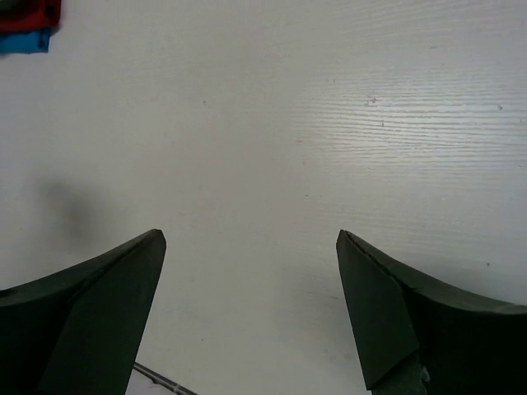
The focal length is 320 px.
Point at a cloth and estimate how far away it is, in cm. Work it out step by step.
Pixel: (31, 41)
Edges: (24, 32), (26, 52)
Size in the image = sqrt((26 - 24)^2 + (52 - 32)^2) = 20 px
Real size: about 3.3 cm
Distance = focal length * real size / size in the image = 320 * 3.3 / 20 = 52.8 cm
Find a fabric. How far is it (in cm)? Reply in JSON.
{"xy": [30, 16], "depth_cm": 50.2}
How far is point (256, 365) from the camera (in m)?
0.33
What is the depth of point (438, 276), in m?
0.25
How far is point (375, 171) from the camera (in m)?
0.27
